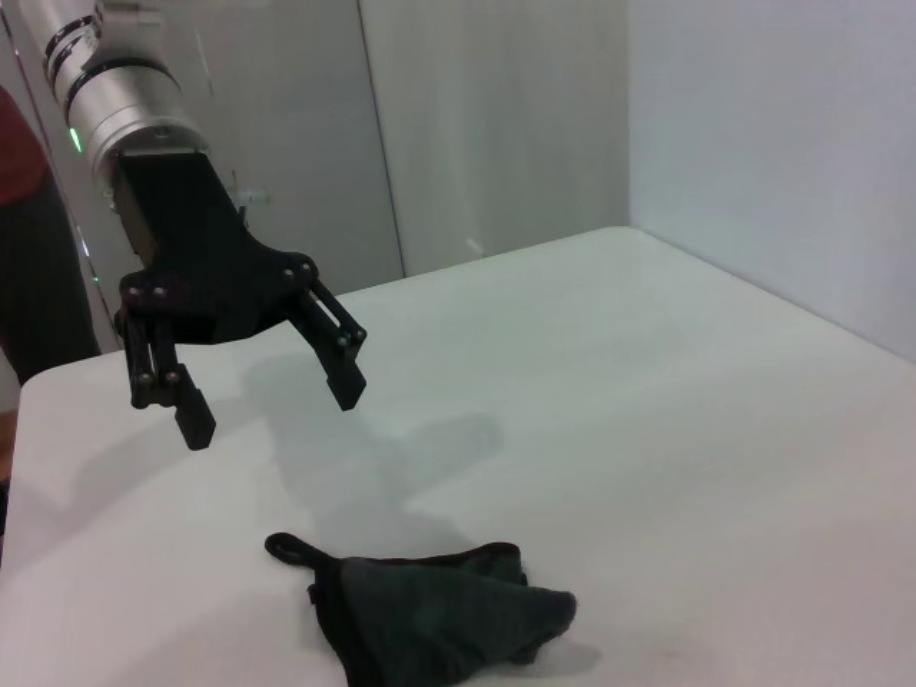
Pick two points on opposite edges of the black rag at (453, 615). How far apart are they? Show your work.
Actual span ≈ 12.8 cm
Opposite edges: (316, 609), (571, 621)
Span in the image = sqrt((571 - 316)^2 + (621 - 609)^2) = 255 px
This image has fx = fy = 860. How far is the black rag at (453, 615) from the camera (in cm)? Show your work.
Distance = focal length * actual span / span in the image = 860 * 12.8 / 255 = 43.2 cm
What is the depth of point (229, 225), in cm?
41.3
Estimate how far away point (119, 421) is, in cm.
62.7
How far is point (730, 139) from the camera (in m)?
0.706
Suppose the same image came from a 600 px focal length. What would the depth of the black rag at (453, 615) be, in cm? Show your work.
Distance = focal length * actual span / span in the image = 600 * 12.8 / 255 = 30.1 cm
